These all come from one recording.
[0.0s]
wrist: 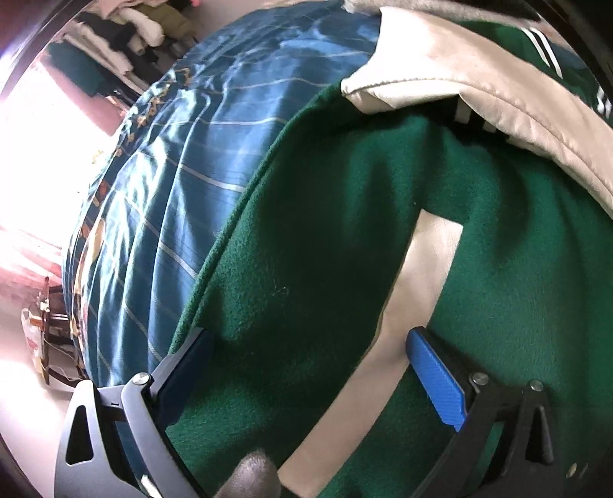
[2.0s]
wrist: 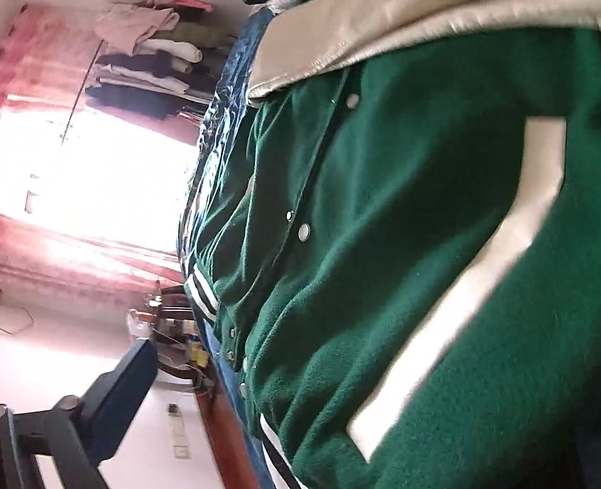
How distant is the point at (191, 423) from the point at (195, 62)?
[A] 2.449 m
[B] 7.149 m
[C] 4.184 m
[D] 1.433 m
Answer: [A]
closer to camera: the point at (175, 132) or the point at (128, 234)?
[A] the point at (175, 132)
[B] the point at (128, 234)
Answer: [A]
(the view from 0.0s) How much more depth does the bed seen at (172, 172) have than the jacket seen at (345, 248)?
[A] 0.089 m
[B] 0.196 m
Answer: [A]
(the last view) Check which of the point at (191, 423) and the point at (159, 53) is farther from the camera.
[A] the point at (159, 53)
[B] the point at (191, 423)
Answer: [B]
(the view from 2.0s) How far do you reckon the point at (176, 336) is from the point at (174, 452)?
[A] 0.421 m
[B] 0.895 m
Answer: [B]
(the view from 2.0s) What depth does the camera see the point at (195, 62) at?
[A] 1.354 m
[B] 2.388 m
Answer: [A]
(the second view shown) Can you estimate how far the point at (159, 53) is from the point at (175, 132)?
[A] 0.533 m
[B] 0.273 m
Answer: [A]
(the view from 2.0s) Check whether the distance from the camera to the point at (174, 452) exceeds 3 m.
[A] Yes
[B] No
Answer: [B]
